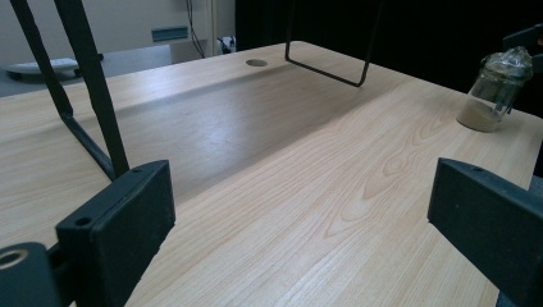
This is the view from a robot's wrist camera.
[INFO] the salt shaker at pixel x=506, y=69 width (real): 73 millimetres.
